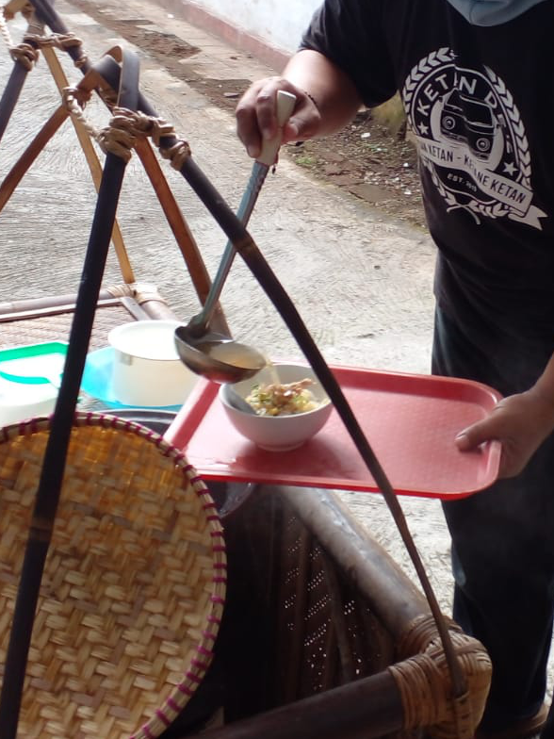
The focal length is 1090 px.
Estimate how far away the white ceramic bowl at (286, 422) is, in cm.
141.8
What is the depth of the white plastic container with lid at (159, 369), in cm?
174.7
